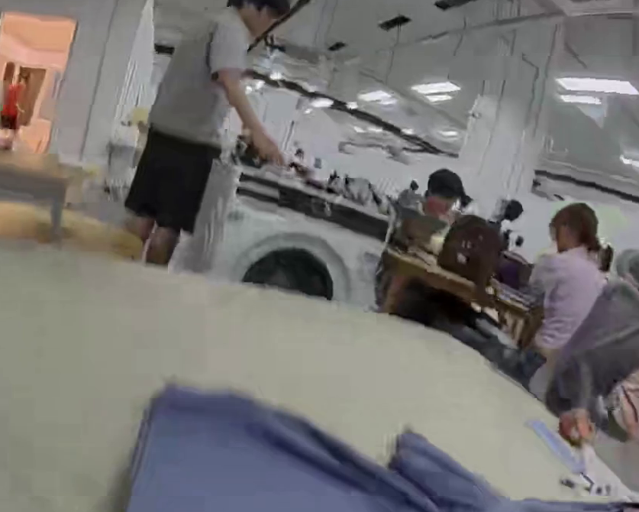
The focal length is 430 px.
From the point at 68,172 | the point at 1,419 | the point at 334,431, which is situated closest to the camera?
the point at 1,419

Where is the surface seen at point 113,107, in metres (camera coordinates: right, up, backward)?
(-2.631, 2.154, -5.342)

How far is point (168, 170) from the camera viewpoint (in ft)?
6.00

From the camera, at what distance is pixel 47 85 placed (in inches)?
193.75

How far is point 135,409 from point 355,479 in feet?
0.79

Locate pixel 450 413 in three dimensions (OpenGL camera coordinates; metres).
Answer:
(0.255, -0.272, -0.760)

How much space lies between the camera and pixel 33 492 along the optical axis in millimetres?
234

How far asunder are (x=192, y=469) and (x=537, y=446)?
2.508 feet

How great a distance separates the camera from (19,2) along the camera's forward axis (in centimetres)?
437.0

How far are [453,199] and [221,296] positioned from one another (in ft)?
6.71

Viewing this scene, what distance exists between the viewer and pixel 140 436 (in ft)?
1.16

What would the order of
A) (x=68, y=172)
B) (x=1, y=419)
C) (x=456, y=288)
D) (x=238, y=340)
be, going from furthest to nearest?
(x=456, y=288)
(x=68, y=172)
(x=238, y=340)
(x=1, y=419)

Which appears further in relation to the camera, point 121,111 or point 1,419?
point 121,111

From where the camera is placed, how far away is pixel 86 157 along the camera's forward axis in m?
5.33

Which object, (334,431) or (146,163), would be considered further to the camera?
(146,163)

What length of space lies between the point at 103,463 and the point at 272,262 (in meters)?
1.20

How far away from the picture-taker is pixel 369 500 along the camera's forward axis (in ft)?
1.27

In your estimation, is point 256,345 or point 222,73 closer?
point 256,345

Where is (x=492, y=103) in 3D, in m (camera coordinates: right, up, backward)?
(2.871, 2.475, -6.653)

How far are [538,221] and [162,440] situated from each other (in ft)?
24.88

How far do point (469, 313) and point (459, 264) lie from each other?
24.2 cm

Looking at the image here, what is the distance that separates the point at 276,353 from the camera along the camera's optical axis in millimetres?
715

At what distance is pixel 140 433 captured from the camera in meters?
0.36
